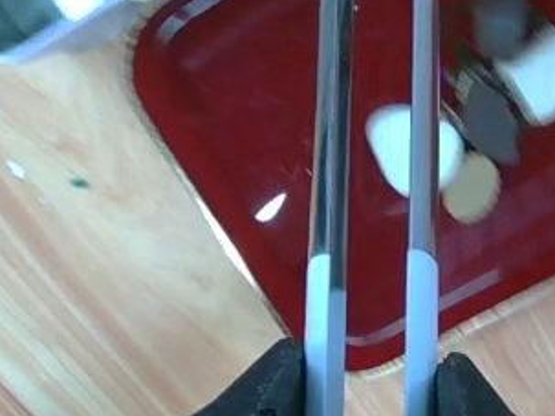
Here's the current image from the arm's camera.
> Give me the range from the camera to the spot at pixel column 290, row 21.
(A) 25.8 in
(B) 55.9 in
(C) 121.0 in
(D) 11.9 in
(D) 11.9 in
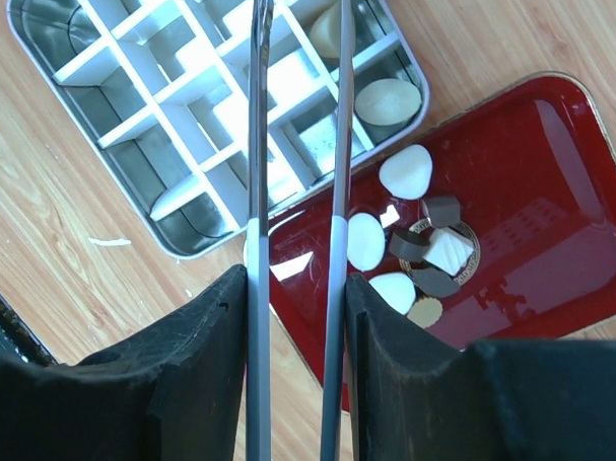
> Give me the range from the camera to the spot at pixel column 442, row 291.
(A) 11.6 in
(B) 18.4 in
(A) 11.6 in
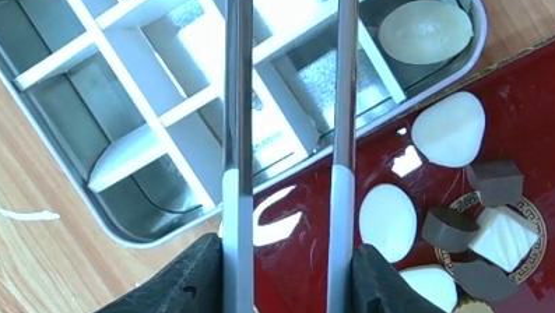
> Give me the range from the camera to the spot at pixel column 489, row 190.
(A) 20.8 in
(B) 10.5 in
(B) 10.5 in
